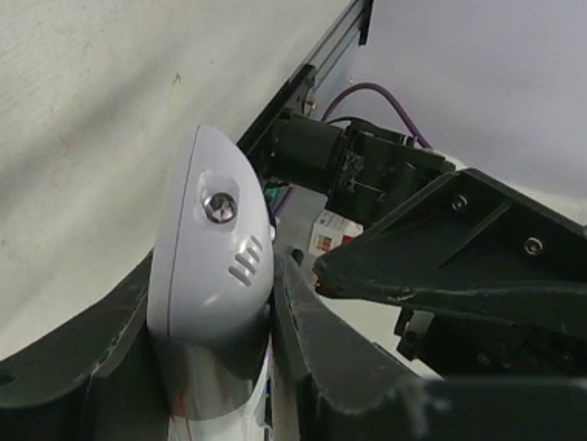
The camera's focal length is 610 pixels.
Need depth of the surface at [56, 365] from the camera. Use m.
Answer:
About 0.077 m.
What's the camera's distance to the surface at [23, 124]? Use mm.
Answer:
About 239 mm.
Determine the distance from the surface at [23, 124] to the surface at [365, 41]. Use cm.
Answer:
About 62.4 cm.
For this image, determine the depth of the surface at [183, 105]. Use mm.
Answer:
About 373 mm.
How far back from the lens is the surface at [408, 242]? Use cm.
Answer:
About 21.3 cm.
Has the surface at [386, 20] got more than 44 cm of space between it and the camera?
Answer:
Yes.
